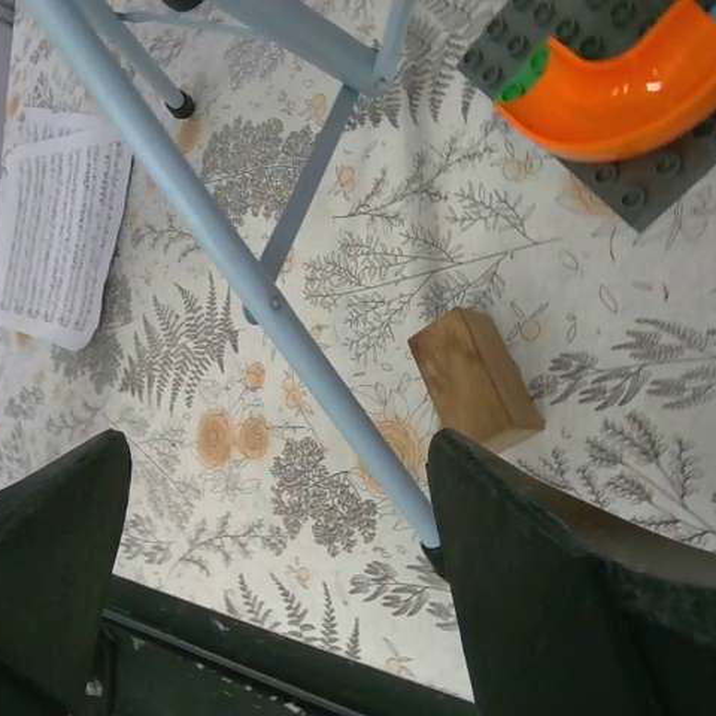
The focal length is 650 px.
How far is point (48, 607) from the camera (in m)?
0.098
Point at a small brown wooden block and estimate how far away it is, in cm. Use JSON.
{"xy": [467, 366], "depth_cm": 27.4}
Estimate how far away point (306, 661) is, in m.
0.367
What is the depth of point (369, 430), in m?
0.255
